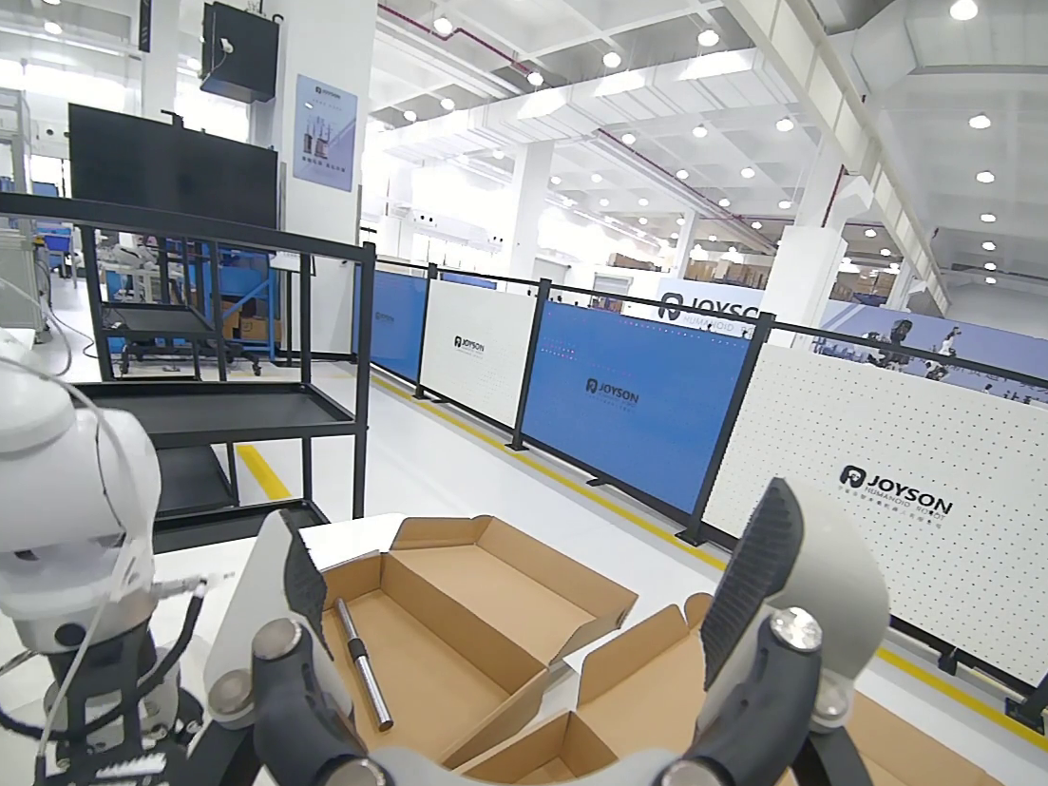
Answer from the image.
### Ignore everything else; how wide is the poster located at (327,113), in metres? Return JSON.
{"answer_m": 0.330}

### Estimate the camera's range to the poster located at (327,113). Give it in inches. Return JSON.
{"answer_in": 98.7}

